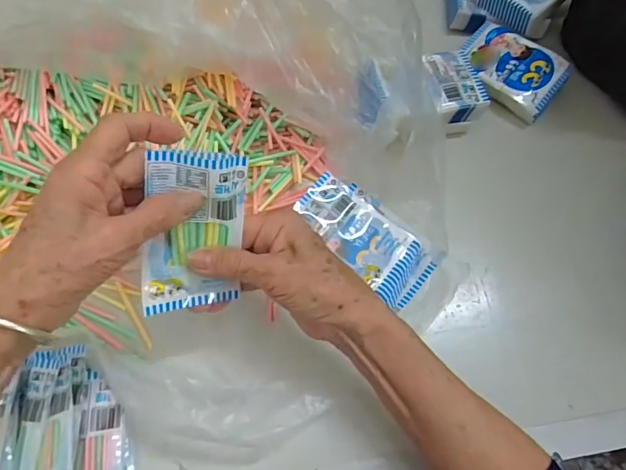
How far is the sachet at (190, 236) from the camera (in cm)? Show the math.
Opposite edges: (192, 150), (187, 309)
Actual span ≈ 10.1 cm
Span in the image = √((192 - 187)² + (309 - 150)²) = 159 px
Focal length ≈ 470 px
Depth = focal length · actual span / span in the image = 470 · 10.1 / 159 = 29.9 cm
